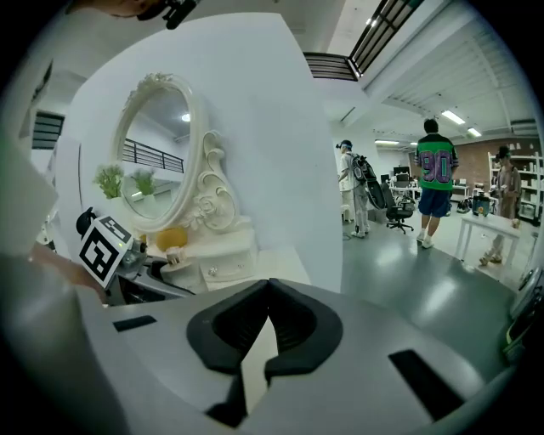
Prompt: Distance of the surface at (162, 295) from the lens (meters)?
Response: 0.126

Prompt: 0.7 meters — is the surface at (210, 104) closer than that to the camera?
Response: Yep.

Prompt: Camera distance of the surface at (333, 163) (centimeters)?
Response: 39.6

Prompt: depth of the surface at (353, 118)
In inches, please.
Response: 94.9

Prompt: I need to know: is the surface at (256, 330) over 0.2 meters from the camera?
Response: Nope.

